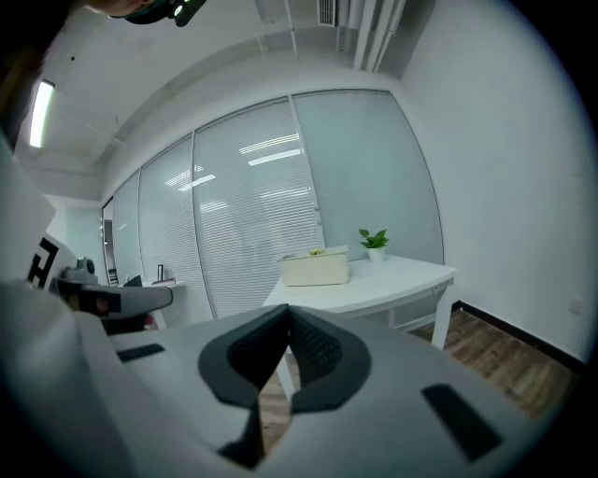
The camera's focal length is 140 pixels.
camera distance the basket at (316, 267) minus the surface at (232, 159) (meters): -0.488
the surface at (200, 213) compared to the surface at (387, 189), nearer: surface at (387, 189)
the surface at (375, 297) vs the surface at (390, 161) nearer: surface at (375, 297)
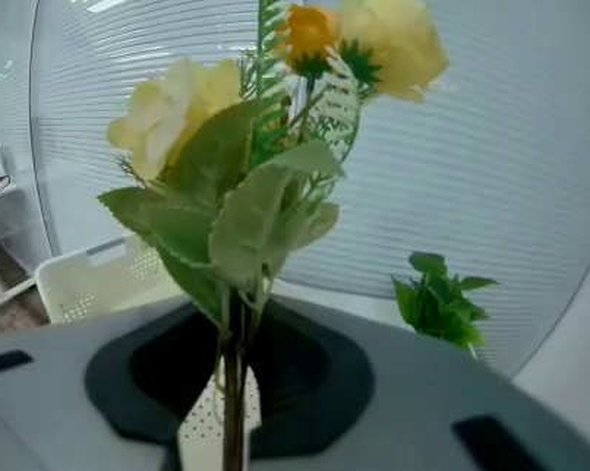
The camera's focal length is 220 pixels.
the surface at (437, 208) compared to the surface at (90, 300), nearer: surface at (90, 300)
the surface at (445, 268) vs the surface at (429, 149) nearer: surface at (445, 268)
